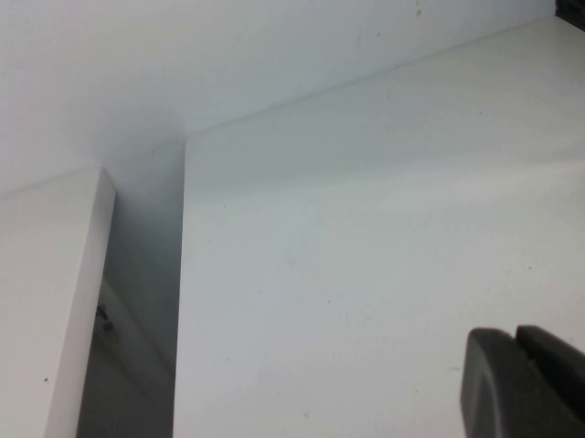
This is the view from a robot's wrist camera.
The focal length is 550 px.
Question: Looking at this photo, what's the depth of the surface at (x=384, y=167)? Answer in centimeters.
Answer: 43.3 cm.

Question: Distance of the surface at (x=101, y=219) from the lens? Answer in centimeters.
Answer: 50.0 cm.

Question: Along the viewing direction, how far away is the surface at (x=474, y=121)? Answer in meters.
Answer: 0.452 m.

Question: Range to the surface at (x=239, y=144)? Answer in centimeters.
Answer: 51.9 cm.

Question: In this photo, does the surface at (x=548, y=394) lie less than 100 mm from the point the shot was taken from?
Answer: Yes.

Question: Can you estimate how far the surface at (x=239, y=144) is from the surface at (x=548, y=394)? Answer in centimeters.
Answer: 45.7 cm.

